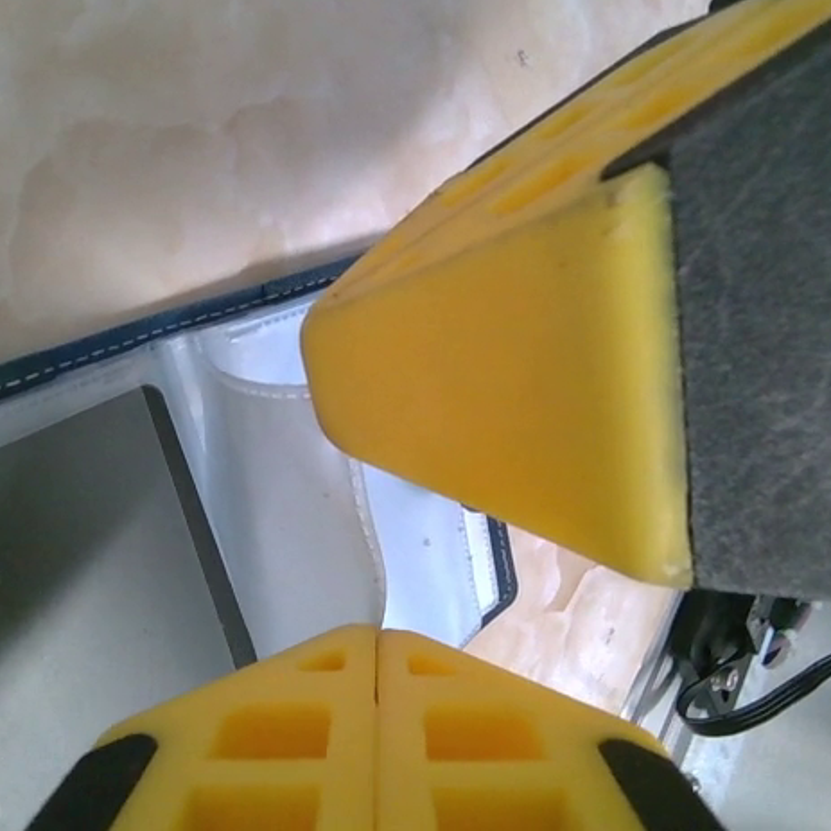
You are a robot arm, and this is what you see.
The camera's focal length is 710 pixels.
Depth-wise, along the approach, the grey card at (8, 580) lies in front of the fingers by 1.8 cm.
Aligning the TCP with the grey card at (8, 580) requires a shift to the left.
